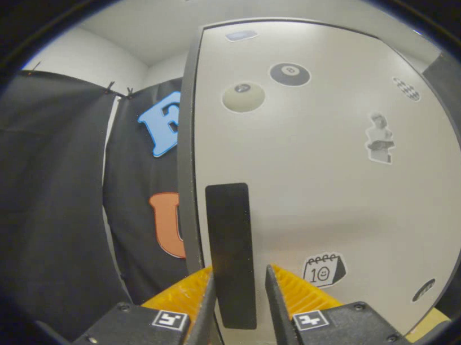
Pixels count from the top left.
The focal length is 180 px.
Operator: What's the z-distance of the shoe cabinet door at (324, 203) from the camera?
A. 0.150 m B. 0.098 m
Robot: A. 0.150 m
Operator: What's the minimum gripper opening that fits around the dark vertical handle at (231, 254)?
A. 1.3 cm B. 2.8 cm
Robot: B. 2.8 cm
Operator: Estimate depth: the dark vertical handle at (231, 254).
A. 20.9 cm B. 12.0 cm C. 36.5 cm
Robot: B. 12.0 cm
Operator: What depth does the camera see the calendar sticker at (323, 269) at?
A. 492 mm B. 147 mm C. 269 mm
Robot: B. 147 mm
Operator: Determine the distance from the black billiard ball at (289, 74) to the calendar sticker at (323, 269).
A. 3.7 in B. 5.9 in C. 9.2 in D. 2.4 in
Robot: C. 9.2 in
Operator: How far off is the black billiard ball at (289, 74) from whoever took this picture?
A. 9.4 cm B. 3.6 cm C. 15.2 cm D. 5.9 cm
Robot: C. 15.2 cm
